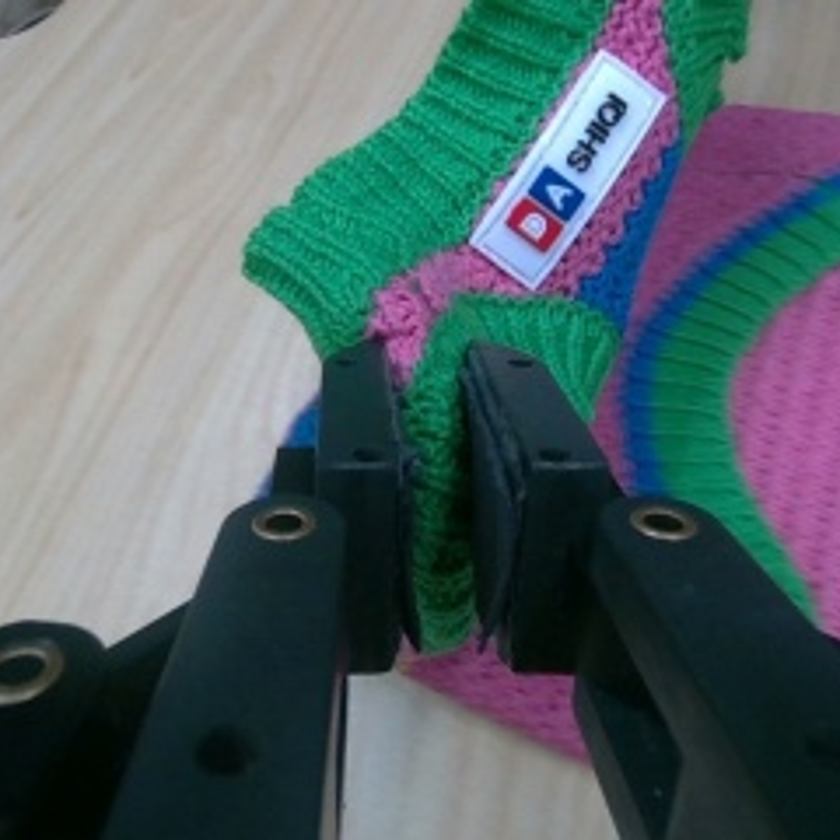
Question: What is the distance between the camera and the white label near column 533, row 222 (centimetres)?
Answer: 12.2 cm

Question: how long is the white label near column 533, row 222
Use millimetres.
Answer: 37 mm

